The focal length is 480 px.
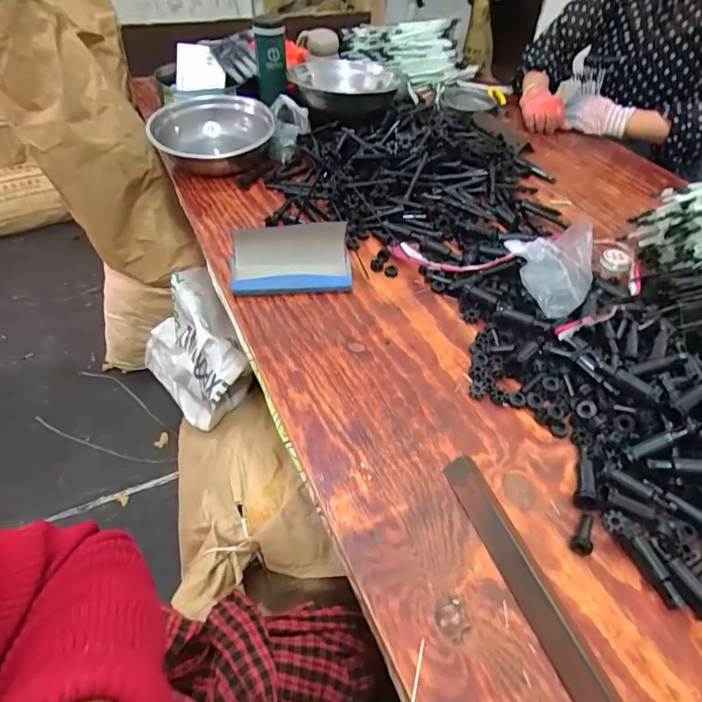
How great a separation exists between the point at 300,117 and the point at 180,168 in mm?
248

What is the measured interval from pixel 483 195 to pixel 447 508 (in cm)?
56.6

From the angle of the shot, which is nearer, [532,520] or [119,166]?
[532,520]

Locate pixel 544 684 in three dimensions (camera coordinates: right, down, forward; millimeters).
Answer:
(145, 249, 355)

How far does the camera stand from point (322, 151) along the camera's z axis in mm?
829

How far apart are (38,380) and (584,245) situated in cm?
167.5

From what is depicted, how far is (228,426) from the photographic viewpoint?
1.04 m

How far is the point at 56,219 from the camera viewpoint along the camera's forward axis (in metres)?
2.23

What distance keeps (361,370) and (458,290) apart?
19.3 centimetres

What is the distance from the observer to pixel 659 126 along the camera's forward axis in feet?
3.28

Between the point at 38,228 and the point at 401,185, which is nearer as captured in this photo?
the point at 401,185

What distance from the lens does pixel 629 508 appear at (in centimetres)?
43.5

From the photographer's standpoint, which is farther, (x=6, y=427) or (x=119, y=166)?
(x=6, y=427)

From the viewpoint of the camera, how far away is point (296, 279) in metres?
0.65

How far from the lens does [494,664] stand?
0.36 metres

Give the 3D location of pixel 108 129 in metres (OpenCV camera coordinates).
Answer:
(-0.531, -0.485, 1.038)

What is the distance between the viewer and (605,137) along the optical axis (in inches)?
41.76

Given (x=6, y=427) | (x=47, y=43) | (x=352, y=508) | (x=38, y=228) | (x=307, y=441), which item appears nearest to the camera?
(x=352, y=508)

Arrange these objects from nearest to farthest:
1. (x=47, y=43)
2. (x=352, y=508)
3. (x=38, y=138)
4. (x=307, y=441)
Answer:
(x=352, y=508) → (x=307, y=441) → (x=47, y=43) → (x=38, y=138)

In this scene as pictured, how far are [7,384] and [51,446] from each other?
29.7 cm

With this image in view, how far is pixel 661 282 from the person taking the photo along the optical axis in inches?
25.44

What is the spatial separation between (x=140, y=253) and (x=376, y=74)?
28.16 inches

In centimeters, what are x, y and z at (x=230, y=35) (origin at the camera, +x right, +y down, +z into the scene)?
(-27.6, -72.0, 108.5)
